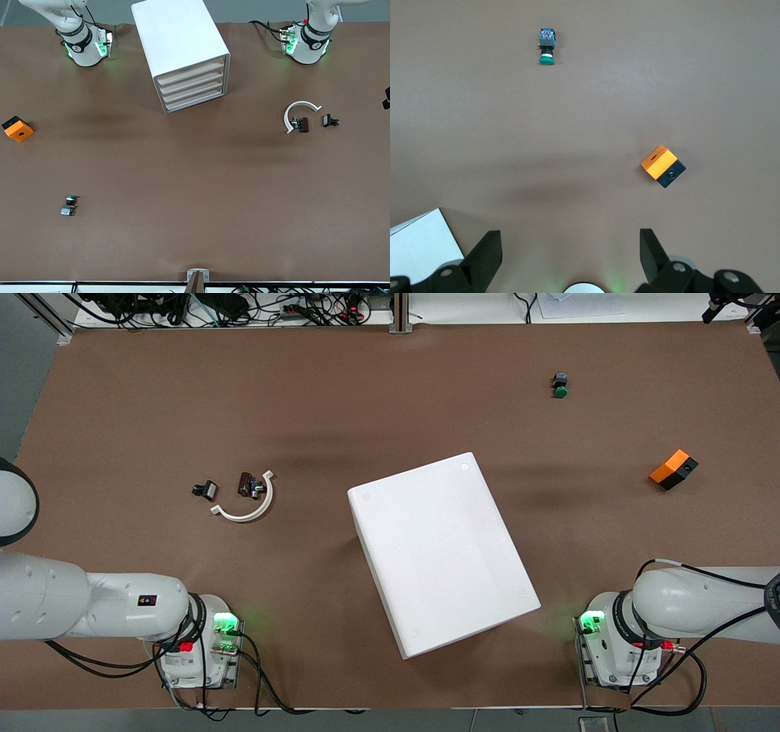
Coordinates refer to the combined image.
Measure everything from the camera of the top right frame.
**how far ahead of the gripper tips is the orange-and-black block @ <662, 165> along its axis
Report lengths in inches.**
Around 15.5 in

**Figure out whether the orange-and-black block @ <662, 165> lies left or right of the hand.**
Right

